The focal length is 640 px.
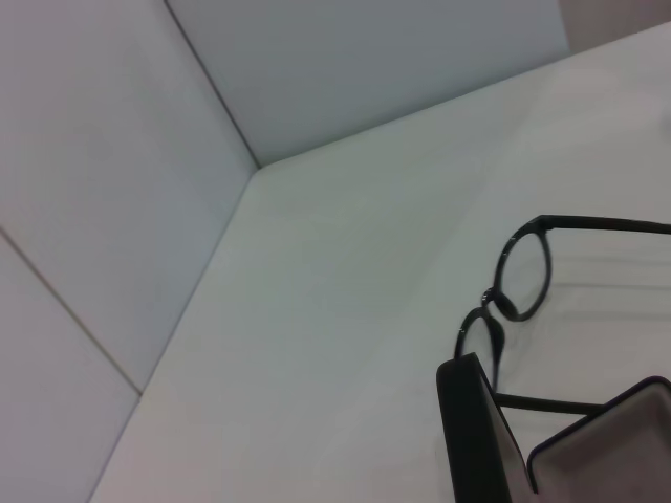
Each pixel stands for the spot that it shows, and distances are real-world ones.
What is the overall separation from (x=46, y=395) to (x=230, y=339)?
149 millimetres

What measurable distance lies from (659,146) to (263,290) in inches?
13.39

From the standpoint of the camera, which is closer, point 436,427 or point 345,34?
point 436,427

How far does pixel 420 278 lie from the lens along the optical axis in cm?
48.5

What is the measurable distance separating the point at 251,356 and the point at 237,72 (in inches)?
15.63

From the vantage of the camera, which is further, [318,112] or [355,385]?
[318,112]

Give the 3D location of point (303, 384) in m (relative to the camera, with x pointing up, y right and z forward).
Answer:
(-0.090, -0.018, 0.445)

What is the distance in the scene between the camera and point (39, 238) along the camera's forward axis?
1.490 feet

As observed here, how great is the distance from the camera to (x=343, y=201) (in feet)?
2.124

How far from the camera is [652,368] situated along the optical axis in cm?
33.7

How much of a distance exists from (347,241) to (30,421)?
29.2cm

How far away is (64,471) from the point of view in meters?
0.422

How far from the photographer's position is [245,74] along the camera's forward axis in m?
0.757

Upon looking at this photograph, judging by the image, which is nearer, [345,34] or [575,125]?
[575,125]

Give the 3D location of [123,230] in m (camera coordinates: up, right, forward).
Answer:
(0.021, -0.173, 0.541)

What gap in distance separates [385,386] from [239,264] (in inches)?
10.40

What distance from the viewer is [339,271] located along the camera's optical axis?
1.781 feet

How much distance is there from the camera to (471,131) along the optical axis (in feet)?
2.144

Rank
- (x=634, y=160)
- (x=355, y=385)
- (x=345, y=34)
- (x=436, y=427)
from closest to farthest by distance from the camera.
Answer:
(x=436, y=427), (x=355, y=385), (x=634, y=160), (x=345, y=34)

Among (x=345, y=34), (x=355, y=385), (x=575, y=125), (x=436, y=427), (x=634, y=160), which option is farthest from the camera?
(x=345, y=34)

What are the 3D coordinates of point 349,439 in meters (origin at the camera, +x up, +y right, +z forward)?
(-0.111, 0.012, 0.385)

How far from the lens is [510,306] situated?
376 mm

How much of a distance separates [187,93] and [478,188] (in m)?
0.344
